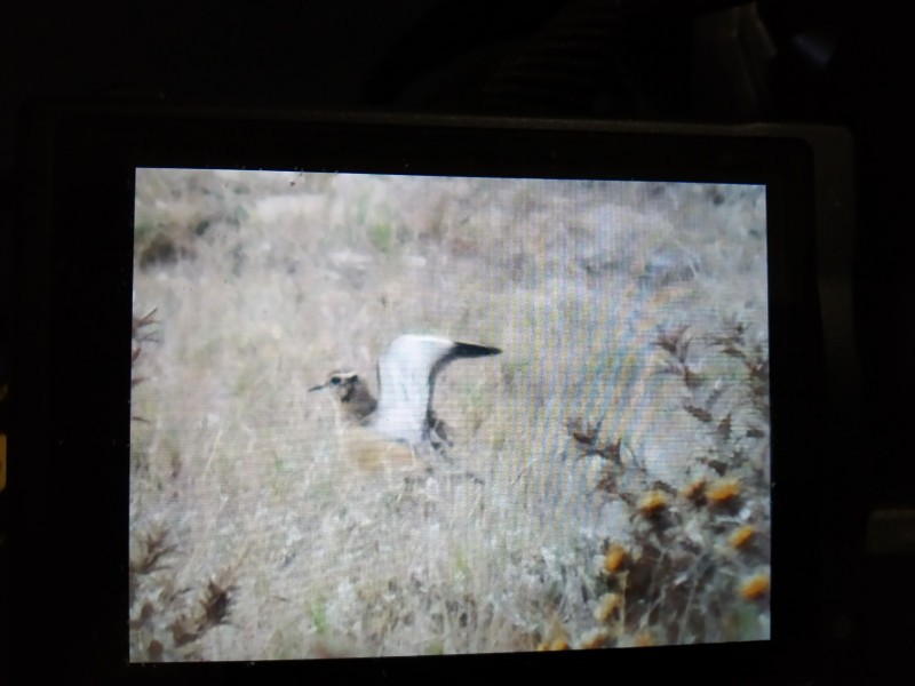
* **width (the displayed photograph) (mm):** 61
